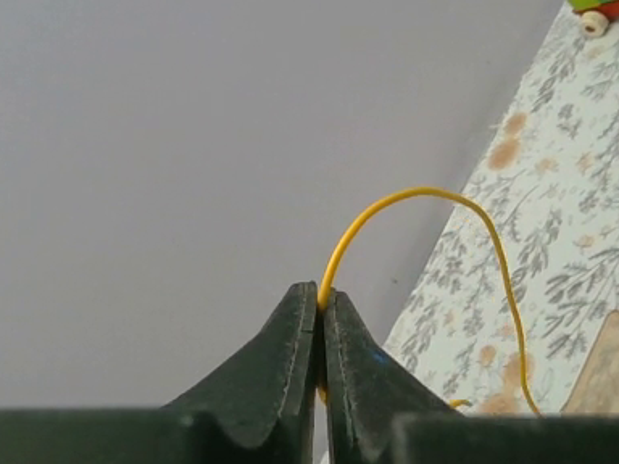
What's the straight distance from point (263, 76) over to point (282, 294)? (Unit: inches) A string stretched from point (263, 76) to point (282, 294) would measure 8.3in.
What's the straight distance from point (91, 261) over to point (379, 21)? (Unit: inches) A string stretched from point (91, 261) to point (379, 21) would measure 14.6in.
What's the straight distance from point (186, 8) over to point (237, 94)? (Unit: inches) A string stretched from point (186, 8) to point (237, 94) would measure 3.4in.
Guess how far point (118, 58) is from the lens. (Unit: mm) Point (118, 58) lies at roughly 539mm from the camera.
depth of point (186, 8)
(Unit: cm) Along the camera's viewing axis, point (186, 8) is 56.0cm out.
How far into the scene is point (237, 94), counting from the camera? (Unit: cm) Relative to the camera, point (237, 94) sits at a depth of 58.8cm.
